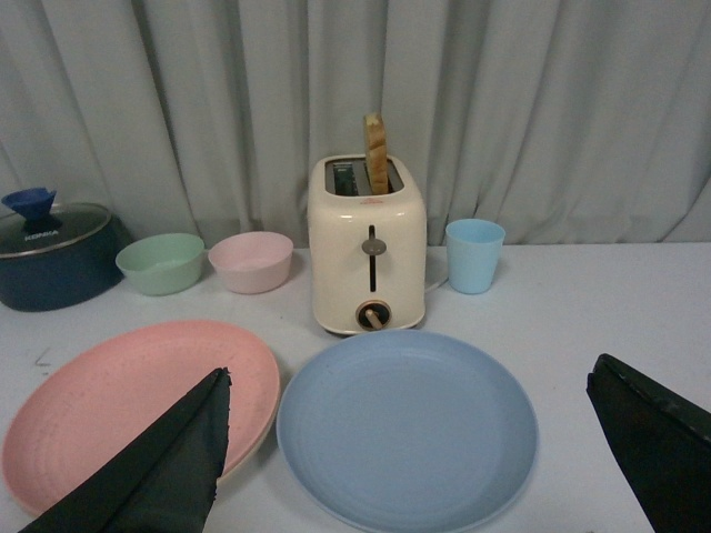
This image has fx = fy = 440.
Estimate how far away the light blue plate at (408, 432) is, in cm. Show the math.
Real size ≈ 21.8 cm
Opposite edges: (277, 431), (537, 431)
Apparent size = 537 - 277 = 260 px
Distance = focal length * real size / apparent size = 440 * 21.8 / 260 = 36.9 cm
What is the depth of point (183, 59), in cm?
56.2
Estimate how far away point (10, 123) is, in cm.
60.1
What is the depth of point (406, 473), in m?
0.36
